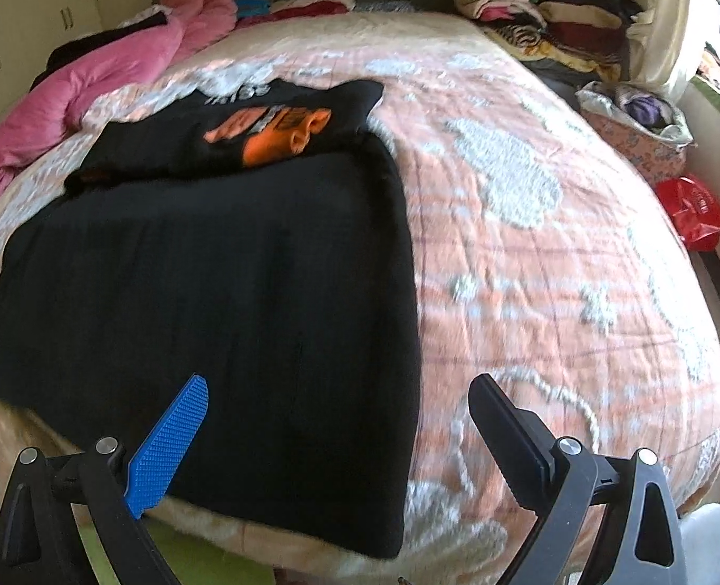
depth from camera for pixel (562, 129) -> The camera is 31.6 cm from pixel (562, 129).
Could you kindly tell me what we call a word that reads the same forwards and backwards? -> A word that reads the same forwards and backwards is called a palindrome.
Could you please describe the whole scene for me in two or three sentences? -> A dark piece of clothing with a printed design is spread out on a bed, with its top part folded over. The bed has a patterned, textured cover, and piles of fabric and some bags sit around its edges. Two gripper jaws reach in from the bottom of the view.
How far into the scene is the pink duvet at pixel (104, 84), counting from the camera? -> It's roughly 48.9 cm from the lens.
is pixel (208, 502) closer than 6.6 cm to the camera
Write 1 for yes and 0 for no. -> 0
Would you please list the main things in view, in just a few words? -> Garment, bed, bedspread, gripper jaws, folded fabrics, bags
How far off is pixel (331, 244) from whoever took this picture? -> Somewhere near 18.4 cm.
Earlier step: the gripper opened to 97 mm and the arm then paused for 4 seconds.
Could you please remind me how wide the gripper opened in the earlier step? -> The gripper opened to 97 mm.
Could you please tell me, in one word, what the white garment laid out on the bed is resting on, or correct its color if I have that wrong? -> Black
